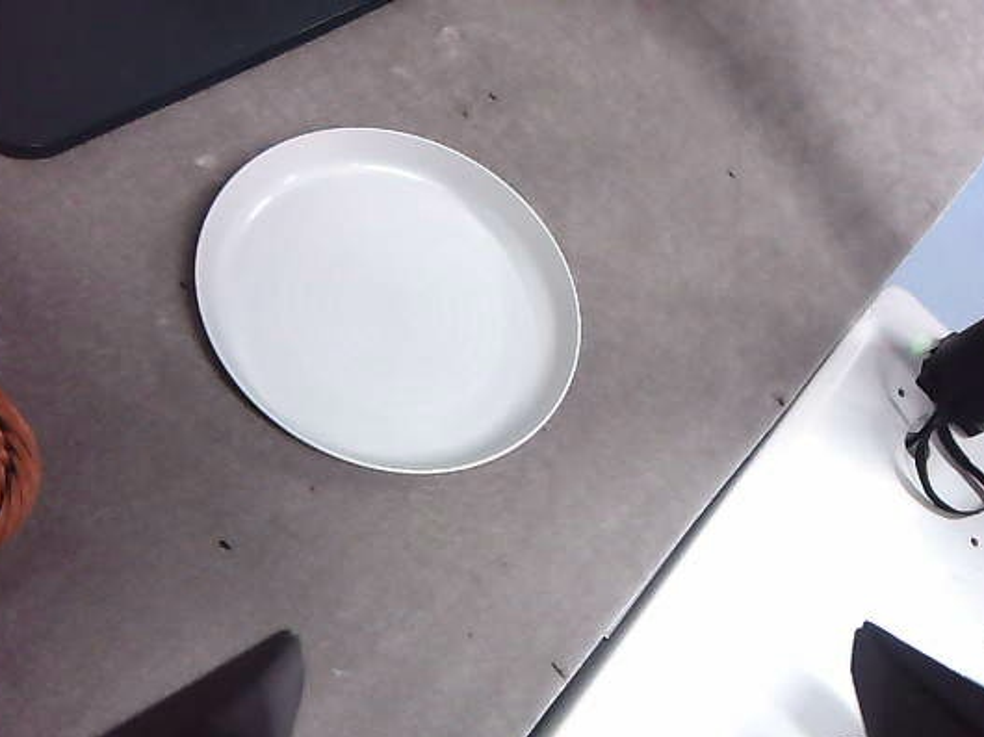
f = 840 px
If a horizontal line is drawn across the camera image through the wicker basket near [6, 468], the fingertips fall below it.
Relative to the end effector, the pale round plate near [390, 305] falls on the left.
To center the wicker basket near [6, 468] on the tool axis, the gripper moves 0.190 meters left and 0.034 meters down.
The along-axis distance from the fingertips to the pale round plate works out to 0.316 meters.
